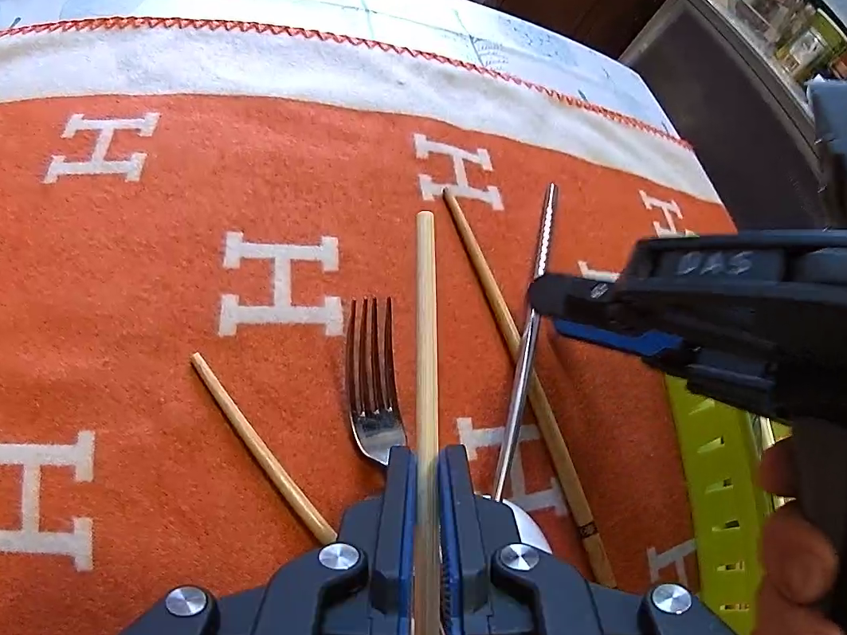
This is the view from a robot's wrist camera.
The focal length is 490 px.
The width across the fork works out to 18 millimetres.
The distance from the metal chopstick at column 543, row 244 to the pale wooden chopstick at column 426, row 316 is 128 millimetres.
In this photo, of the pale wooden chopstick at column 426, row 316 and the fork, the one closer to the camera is the pale wooden chopstick.
